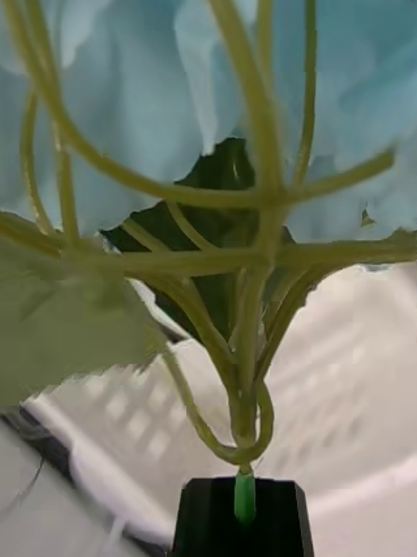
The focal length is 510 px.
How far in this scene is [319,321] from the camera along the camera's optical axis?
41.3cm

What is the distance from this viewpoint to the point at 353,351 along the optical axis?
414 millimetres

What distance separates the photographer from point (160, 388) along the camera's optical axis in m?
0.52

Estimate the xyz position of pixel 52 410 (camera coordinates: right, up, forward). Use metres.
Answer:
(-0.130, -0.110, 0.448)

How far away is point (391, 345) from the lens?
40.2cm

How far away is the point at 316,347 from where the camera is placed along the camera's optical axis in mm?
425

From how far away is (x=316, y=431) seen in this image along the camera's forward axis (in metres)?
0.47

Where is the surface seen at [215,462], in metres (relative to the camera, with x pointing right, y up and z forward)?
(0.008, -0.179, 0.514)

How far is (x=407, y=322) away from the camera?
389 mm

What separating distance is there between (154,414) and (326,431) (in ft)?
0.53

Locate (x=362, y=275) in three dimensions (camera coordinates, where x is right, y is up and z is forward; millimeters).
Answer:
(118, 2, 385)

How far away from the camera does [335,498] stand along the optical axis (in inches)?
19.77

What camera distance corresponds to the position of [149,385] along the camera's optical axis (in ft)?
1.69

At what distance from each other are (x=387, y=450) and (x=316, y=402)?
7.8cm
